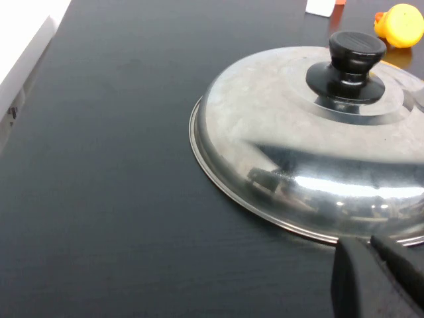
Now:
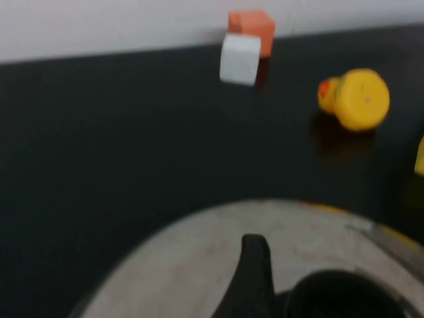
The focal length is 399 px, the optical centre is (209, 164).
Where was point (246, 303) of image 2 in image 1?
on the gripper
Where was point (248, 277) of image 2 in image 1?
on the gripper
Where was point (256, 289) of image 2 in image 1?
on the gripper
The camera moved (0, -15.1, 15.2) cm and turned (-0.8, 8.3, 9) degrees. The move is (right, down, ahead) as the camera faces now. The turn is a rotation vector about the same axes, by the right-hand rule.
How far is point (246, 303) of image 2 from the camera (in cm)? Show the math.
Same point in image 1: it moves with the camera, so can't triangulate
Depth ≈ 7.6 cm
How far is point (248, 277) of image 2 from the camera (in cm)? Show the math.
Same point in image 1: it moves with the camera, so can't triangulate
Depth ≈ 8.6 cm
